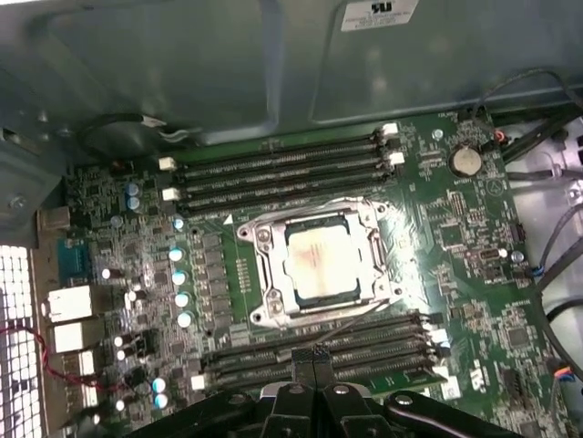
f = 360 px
Can you tell how far the green motherboard at (455, 229) is from the camera (centimetres)? Return JSON.
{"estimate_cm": 24.8}
whether pixel (316, 188) is farther from the viewer than pixel (142, 119)
Return JSON.
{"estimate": true}
What is the depth value of the metal-framed socket at (261, 273) (centimetres)? Return JSON.
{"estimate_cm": 23.5}
Compare the depth of pixel (60, 62) and the cpu at (321, 260). Which is farther? Return JSON.
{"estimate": "cpu at (321, 260)"}
